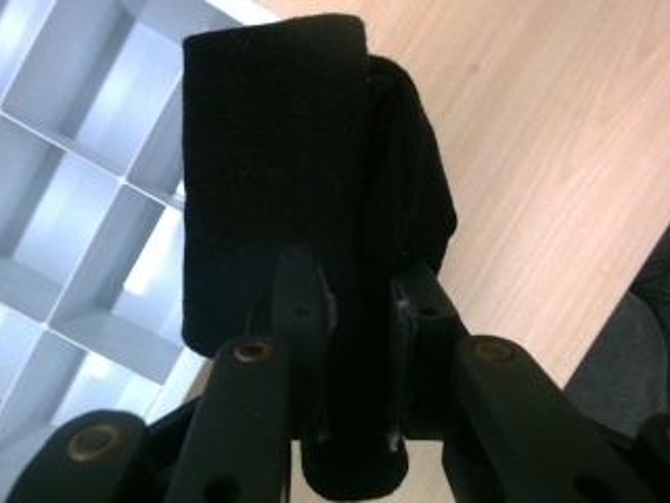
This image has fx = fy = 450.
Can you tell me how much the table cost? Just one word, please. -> Unknown
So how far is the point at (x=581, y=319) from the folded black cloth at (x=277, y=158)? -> 25.4 cm
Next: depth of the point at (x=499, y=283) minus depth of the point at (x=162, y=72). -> 3.9 cm
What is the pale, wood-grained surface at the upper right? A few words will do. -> A wooden tabletop
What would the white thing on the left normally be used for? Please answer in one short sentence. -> It is normally used for keeping small items sorted in separate compartments.
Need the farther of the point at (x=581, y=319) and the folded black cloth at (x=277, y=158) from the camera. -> the point at (x=581, y=319)
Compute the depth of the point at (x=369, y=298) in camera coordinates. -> 9.5 cm
